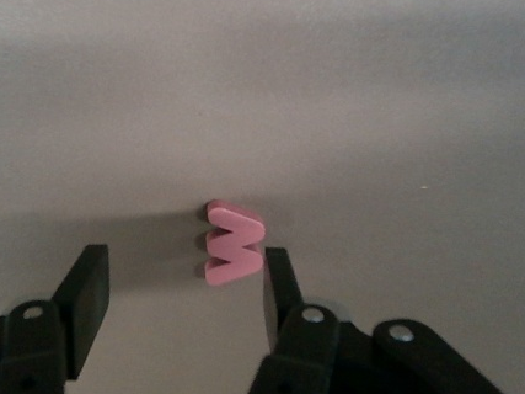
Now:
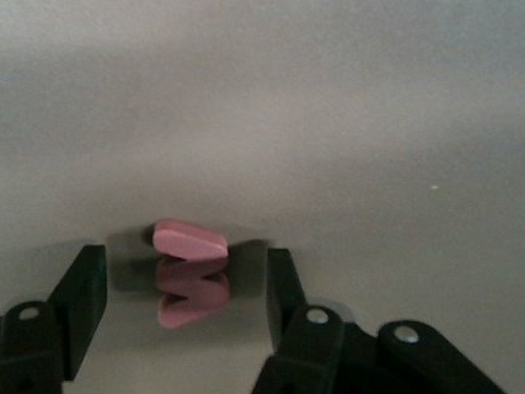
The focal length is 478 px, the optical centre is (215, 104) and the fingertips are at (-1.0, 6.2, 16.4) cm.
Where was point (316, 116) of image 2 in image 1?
[328, 123]
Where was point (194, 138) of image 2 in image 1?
[221, 134]
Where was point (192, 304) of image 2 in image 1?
[234, 267]
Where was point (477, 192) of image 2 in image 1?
[459, 193]
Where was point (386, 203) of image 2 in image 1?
[386, 198]
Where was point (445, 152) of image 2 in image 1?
[434, 160]
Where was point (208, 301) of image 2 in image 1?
[248, 265]
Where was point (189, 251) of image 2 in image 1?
[234, 225]
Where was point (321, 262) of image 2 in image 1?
[335, 242]
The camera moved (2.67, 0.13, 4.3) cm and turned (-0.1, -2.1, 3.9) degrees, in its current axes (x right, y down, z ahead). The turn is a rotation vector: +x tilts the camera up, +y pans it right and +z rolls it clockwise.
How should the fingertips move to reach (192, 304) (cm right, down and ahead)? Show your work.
In image 1: (234, 267)
Lens distortion: small
With the camera's turn undone = (234, 267) rotated by (0.1, 2.1, -3.9) degrees = (263, 264)
Shift in x = 263 - 192 = 71 px
Pixels from centre = 263 - 215 = 48 px
Depth = (focal length × move right - pixels from centre × move ahead) / shift = (478 × 2.67 - 48 × 4.3) / 71 = (1276.26 - 206.4) / 71 = 1069.86 / 71 = 15.1 cm
Right of the camera = (x - centre x) × depth / focal length = (192 - 215) × 15.1 / 478 = -0.7 cm
Down from the camera = (y - centre y) × depth / focal length = (304 - 104) × 15.1 / 478 = 6.3 cm
From the fingertips = (right, down, depth) - fingertips = (-0.7, 6.3, 15.1) - (-1.0, 6.2, 16.4) = (0.3, 0.1, -1.3) cm
Between the fingers? yes
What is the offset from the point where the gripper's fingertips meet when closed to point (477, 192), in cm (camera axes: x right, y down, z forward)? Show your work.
In image 1: (459, 193)
Lens distortion: small
With the camera's turn undone = (459, 193) rotated by (0.1, 2.1, -3.9) degrees = (487, 176)
Shift in y = 176 - 192 = -16 px
Pixels from centre = 176 - 104 = 72 px
Depth = (focal length × move down - pixels from centre × move ahead) / shift = (478 × 0.13 - 72 × 4.3) / (-16) = (62.14 - 309.6) / (-16) = -247.46 / (-16) = 15.5 cm
Right of the camera = (x - centre x) × depth / focal length = (477 - 215) × 15.5 / 478 = 8.5 cm
Down from the camera = (y - centre y) × depth / focal length = (192 - 104) × 15.5 / 478 = 2.9 cm
From the fingertips = (right, down, depth) - fingertips = (8.5, 2.9, 15.5) - (-1.0, 6.2, 16.4) = (9.5, -3.3, -0.9) cm
Between the fingers? no
